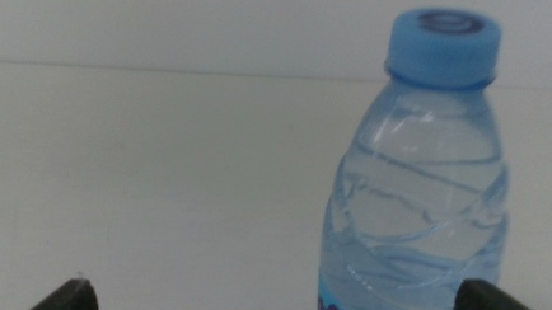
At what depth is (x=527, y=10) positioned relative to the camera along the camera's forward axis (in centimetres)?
48.1

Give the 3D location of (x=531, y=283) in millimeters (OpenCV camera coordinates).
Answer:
(133, 68, 311)

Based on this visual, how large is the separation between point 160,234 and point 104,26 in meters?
0.260

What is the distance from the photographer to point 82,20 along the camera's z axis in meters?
0.517

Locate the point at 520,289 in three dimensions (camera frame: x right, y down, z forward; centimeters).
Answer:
(12.7, 7.0, 30.8)

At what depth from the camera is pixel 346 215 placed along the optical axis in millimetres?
198

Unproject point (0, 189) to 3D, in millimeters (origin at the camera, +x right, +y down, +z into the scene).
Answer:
(-183, 23, 371)

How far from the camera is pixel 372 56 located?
51.2 centimetres

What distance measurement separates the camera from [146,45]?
0.524 meters

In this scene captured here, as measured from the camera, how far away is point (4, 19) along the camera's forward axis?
0.523 m

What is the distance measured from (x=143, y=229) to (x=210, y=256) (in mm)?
49

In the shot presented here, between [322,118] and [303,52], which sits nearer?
[322,118]

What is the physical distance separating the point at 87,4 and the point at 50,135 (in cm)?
14.0

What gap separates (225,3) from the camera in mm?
496

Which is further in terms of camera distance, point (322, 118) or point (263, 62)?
point (263, 62)

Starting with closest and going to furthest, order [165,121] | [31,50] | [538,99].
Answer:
[165,121]
[538,99]
[31,50]

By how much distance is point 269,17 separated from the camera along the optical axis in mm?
500

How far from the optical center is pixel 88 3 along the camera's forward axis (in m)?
0.508

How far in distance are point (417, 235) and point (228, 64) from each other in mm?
364

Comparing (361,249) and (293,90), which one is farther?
(293,90)

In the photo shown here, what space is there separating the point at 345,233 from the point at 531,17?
36.2cm

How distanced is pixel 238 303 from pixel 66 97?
0.951 ft

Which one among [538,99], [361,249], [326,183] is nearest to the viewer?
[361,249]
